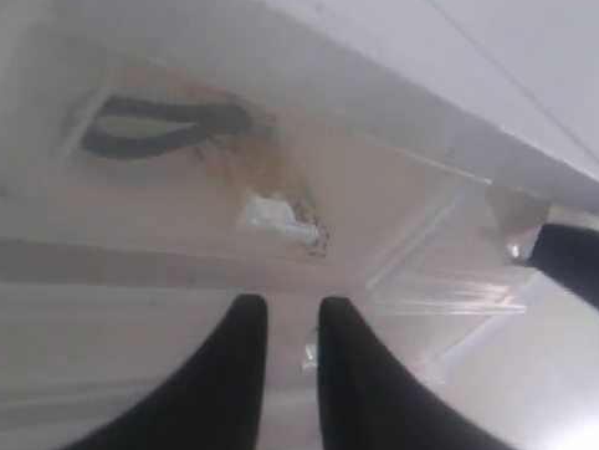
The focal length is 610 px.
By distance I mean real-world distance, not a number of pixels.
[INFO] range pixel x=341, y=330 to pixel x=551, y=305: 98.3 cm
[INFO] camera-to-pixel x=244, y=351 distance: 9.2 cm
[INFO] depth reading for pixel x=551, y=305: 99.3 cm
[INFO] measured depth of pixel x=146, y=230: 17.4 cm
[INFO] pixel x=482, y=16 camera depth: 55.2 cm
